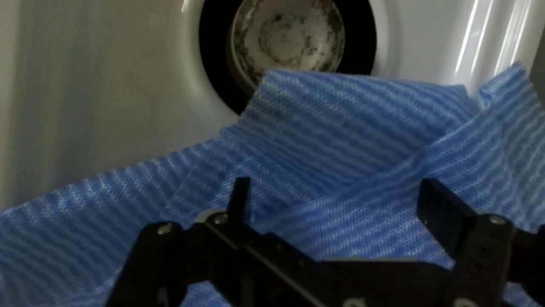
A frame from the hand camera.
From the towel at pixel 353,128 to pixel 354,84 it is 2.1 centimetres.
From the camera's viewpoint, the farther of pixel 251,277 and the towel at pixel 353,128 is the towel at pixel 353,128.
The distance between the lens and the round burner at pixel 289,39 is 16.5 centimetres.
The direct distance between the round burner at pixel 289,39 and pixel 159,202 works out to 10.7 centimetres.
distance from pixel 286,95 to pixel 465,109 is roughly 8.9 centimetres
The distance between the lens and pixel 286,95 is 14.2 centimetres.
